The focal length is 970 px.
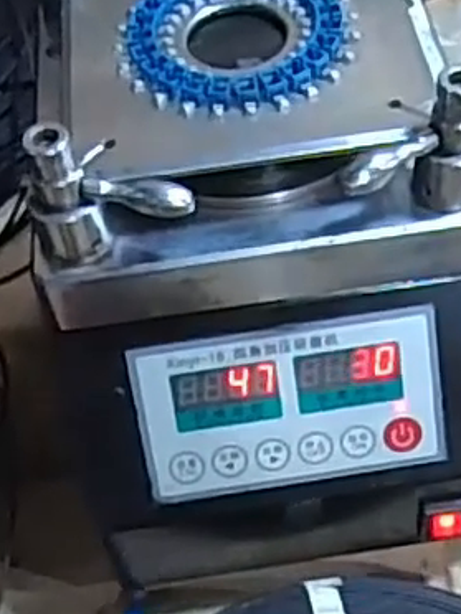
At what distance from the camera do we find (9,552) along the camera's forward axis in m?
0.598

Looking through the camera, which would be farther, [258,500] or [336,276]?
[258,500]

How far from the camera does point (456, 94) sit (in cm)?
39.9

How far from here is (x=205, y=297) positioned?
0.452 meters

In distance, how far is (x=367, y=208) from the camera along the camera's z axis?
0.440 metres

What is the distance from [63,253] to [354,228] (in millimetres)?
132

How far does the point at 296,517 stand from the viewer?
57.1 cm

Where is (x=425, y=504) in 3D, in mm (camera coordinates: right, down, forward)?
(107, 109, 531)

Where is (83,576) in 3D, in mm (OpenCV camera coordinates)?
(-90, 166, 603)

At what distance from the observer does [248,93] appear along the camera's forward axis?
0.441 m

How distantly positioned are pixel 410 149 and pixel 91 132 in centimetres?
14.4

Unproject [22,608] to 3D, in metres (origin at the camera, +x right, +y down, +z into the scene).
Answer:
(-0.125, 0.181, 0.589)

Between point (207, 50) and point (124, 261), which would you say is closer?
point (124, 261)

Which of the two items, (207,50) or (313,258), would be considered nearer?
(313,258)

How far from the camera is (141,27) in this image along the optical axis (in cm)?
47.4

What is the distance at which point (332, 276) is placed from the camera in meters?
0.447

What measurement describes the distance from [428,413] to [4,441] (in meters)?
0.276

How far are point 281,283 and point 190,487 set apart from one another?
123 mm

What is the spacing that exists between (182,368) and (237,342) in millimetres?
30

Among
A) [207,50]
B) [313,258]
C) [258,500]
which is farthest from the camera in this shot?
[258,500]

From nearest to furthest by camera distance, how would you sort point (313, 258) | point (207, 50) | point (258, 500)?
point (313, 258)
point (207, 50)
point (258, 500)

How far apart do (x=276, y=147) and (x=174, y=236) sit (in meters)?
0.063

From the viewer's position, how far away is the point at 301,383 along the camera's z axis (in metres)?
0.485
